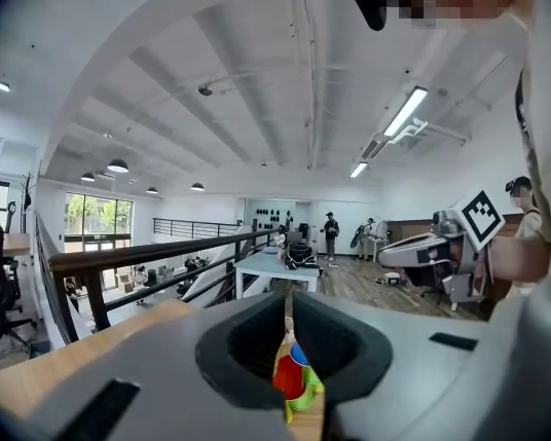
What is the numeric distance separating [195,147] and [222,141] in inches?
53.77

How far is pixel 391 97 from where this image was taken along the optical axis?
6.141ft

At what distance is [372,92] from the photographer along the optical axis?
1924mm

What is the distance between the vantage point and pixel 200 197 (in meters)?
6.124

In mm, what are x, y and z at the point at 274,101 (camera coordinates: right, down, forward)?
(-41, -2489, 2749)

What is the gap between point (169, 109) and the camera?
288.3 cm

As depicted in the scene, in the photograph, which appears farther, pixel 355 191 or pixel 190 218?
pixel 190 218

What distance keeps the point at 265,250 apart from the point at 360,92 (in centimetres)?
315.6

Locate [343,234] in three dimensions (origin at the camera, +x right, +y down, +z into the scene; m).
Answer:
(2.522, 0.548, 5.414)

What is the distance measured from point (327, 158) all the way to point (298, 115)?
2.335 m

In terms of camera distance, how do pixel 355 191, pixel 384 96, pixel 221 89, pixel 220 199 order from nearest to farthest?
pixel 384 96 < pixel 221 89 < pixel 355 191 < pixel 220 199

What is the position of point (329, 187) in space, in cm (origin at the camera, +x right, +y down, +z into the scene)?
(203.1, -124.3, 556.1)

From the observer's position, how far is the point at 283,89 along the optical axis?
94.10 inches

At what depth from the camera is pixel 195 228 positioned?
6.021 metres

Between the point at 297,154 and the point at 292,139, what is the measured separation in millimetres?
968

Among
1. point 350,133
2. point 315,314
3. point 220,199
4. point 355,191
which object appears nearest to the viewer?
point 315,314

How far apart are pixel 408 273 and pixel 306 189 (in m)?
5.737

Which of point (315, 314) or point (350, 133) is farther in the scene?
point (350, 133)

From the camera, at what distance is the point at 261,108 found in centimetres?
304.4

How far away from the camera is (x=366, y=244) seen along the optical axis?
197.83 inches

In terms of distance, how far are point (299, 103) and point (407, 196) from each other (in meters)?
3.959

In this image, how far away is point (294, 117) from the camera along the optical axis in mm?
3216
